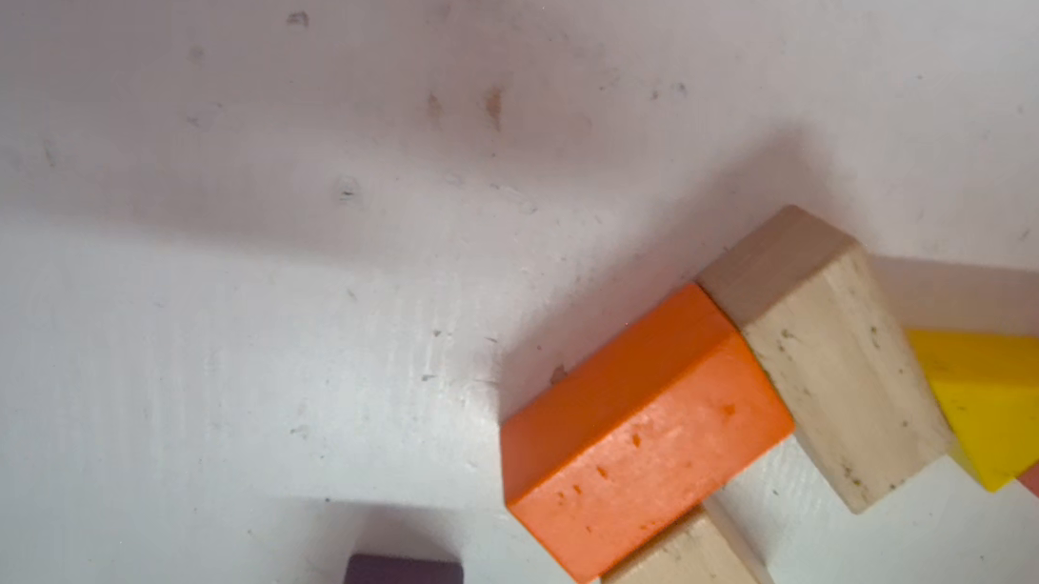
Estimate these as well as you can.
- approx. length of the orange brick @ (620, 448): 58mm
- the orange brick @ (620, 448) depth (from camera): 133mm
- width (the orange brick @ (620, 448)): 39mm
